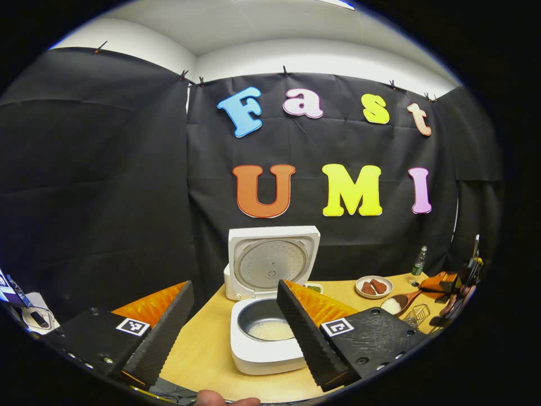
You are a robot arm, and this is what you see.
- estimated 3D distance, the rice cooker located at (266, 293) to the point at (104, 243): 60.2 cm
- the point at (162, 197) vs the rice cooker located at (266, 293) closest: the rice cooker located at (266, 293)
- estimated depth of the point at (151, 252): 62.8 cm
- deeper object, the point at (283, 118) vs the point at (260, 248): the point at (283, 118)
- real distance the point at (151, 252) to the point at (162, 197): 29.1 cm
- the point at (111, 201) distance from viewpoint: 47.0 cm
